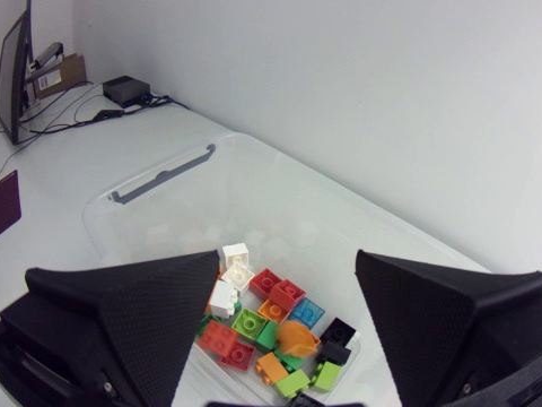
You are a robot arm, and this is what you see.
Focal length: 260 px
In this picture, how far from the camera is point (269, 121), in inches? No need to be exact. 23
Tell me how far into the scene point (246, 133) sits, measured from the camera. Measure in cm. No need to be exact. 64
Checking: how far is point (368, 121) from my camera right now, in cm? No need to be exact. 42
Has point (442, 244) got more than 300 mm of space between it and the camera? Yes.
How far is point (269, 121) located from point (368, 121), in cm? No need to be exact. 24
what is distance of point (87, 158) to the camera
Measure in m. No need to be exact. 0.51
